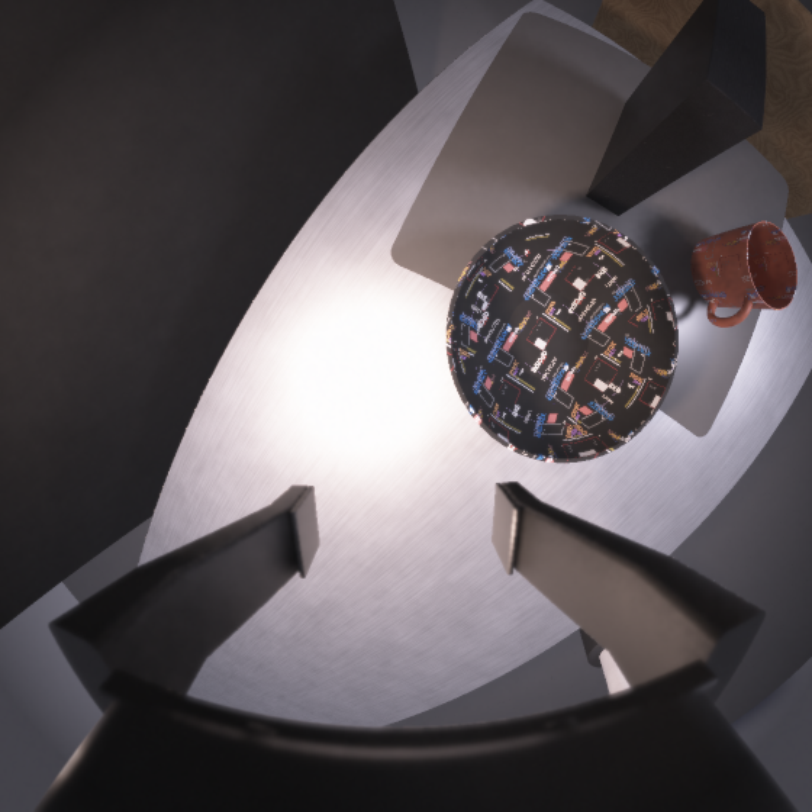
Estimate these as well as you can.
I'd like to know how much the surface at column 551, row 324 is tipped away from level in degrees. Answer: 0°.
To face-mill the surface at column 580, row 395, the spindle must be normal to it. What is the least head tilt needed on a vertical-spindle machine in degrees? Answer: 41°.
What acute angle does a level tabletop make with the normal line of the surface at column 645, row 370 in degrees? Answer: 23°.
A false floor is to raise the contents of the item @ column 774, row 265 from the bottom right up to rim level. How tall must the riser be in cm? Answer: 9.3 centimeters.
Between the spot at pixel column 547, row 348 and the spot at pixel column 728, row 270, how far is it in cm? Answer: 21.0 centimeters.
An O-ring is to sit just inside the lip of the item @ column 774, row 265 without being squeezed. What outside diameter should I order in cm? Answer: 8.2 centimeters.
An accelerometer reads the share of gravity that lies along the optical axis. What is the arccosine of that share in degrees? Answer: 16°.
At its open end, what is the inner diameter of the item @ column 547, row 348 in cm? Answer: 19.2 centimeters.
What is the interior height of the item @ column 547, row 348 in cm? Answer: 8.3 centimeters.
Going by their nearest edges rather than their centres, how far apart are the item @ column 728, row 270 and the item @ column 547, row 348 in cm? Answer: 7.9 centimeters.
